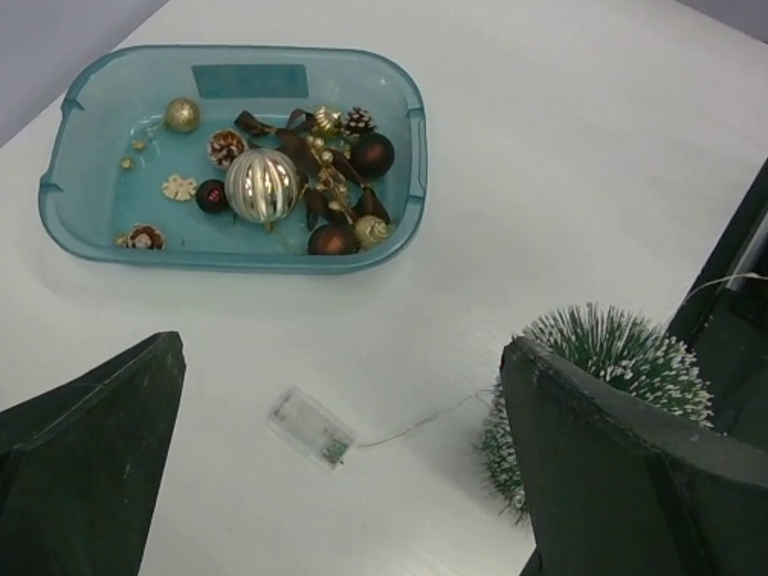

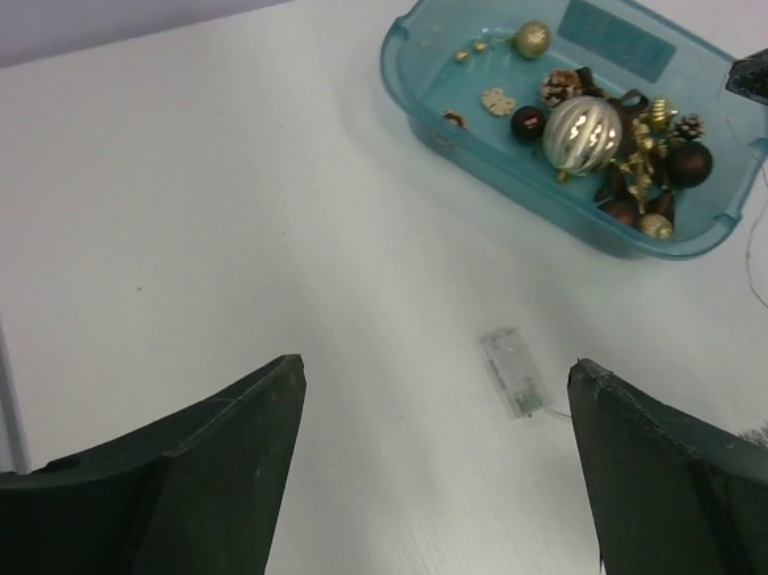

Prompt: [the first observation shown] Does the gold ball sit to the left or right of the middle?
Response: left

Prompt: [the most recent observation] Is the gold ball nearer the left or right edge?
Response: right

